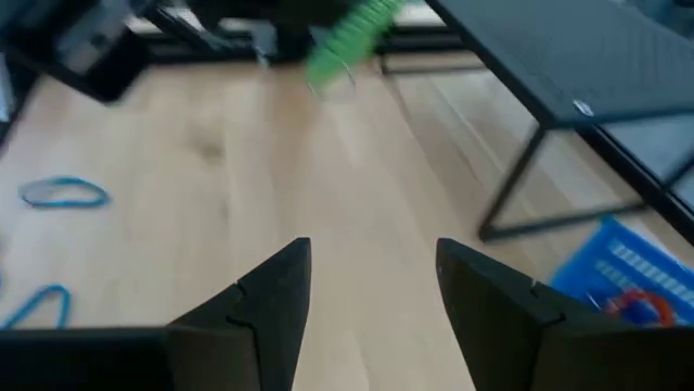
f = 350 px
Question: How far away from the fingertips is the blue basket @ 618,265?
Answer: 32.3 cm

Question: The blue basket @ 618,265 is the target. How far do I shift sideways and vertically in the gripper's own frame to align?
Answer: right 24.0 cm / down 11.8 cm

